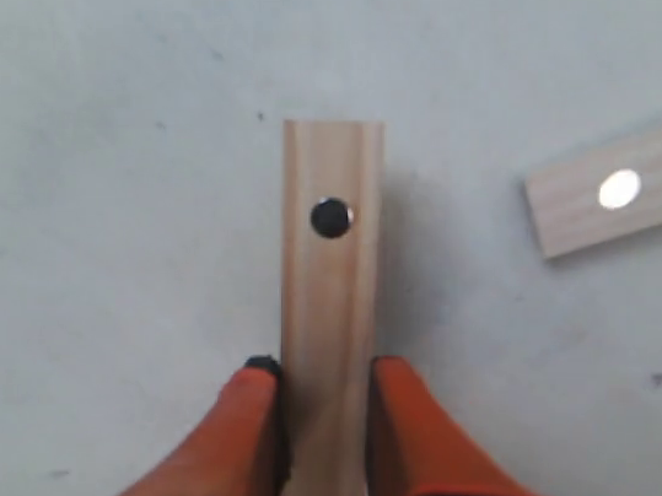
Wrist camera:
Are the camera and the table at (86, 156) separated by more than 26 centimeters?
Nope.
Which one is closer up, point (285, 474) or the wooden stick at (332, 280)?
Comparing how far point (285, 474) and the wooden stick at (332, 280) are from the camera, the nearer is point (285, 474).
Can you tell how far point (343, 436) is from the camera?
The distance from the camera to point (343, 436) is 8.7 centimeters.
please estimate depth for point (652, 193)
Point (652, 193) sits 12.2 centimeters from the camera.
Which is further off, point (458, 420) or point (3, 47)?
Of the pair point (458, 420) and point (3, 47), the one farther out is point (458, 420).
